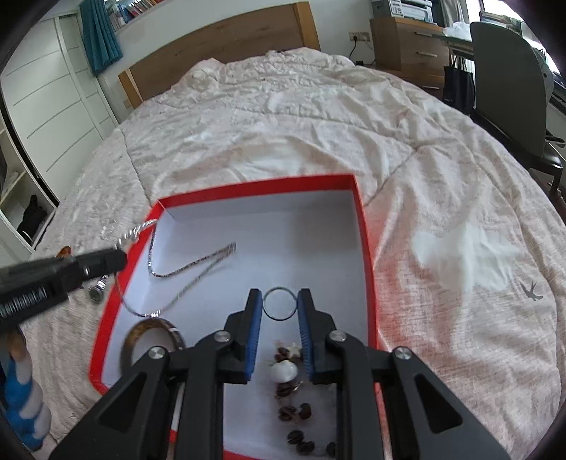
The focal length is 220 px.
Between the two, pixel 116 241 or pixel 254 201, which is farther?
pixel 116 241

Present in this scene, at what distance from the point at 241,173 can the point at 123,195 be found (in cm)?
26.1

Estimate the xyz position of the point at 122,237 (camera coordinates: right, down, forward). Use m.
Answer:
(-0.224, -0.002, 0.249)

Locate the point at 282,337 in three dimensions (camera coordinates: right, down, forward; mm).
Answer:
(2, 68, 138)

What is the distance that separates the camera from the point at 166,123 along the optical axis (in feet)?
2.063

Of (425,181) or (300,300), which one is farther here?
(425,181)

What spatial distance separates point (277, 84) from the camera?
2.008 ft

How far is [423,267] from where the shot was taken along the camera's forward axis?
132 mm

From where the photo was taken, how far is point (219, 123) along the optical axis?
0.433 meters

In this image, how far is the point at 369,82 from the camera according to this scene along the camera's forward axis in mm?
411

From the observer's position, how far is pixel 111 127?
4.203ft

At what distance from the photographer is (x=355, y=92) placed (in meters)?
0.384

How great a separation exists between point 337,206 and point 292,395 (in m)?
0.155

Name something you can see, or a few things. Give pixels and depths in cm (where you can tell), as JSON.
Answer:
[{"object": "box floor", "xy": [194, 236], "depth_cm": 21.6}, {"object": "thin silver ring", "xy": [279, 303]}, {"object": "dark bead bracelet", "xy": [293, 414]}, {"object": "brown bangle", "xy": [152, 333]}]

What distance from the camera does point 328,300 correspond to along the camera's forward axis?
14.7cm

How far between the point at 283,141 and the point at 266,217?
13.3 cm

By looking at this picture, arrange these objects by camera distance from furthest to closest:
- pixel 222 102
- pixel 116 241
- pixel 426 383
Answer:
pixel 222 102 > pixel 116 241 > pixel 426 383

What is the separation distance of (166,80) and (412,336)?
1936 millimetres
